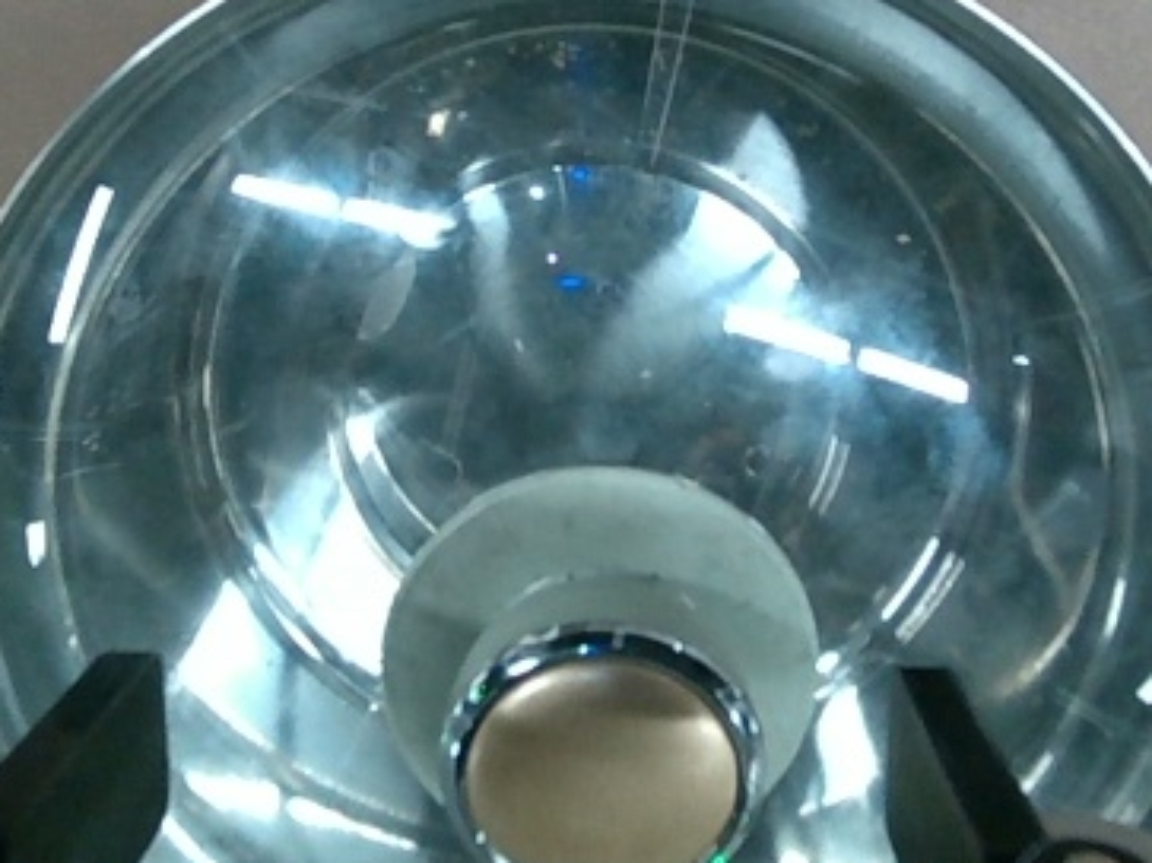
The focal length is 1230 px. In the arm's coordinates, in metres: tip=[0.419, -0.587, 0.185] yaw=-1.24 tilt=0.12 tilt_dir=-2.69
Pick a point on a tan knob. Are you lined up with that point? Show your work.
Tan knob: at (601, 766)
Going straight down, the gripper lands at: (529, 729)
Offset right in the picture ≈ 0.009 m
Offset up in the picture ≈ 0.000 m
Picture right, in the arm's axes = (cos(yaw), sin(yaw)) = (cos(-1.24), sin(-1.24)) = (0.325, -0.946)
Picture up, in the arm's axes = (-sin(yaw), cos(yaw)) = (0.946, 0.325)
Move = offset right × picture right + offset up × picture up = 0.009 × (0.325, -0.946) + 0.000 × (0.946, 0.325) = (0.003, -0.009) m
Target = tip + move = (0.419, -0.587) + (0.003, -0.009) = (0.422, -0.596) m
Distance to move = √(0.003² + (-0.009)²) = 0.009 m
Lined up (within 0.02 m)? 0.009 < 0.02, so yes
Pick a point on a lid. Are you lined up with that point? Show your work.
Lid: at (452, 201)
Going straight down, the gripper lands at: (529, 729)
Offset right in the picture ≈ -0.020 m
Offset up in the picture ≈ 0.055 m
Picture right, in the arm's axes = (cos(yaw), sin(yaw)) = (cos(-1.24), sin(-1.24)) = (0.325, -0.946)
Picture up, in the arm's axes = (-sin(yaw), cos(yaw)) = (0.946, 0.325)
Move = offset right × picture right + offset up × picture up = -0.020 × (0.325, -0.946) + 0.055 × (0.946, 0.325) = (0.046, 0.037) m
Target = tip + move = (0.419, -0.587) + (0.046, 0.037) = (0.465, -0.550) m
Distance to move = √(0.046² + 0.037²) = 0.059 m
Lined up (within 0.02 m)? 0.059 ≥ 0.02, so no
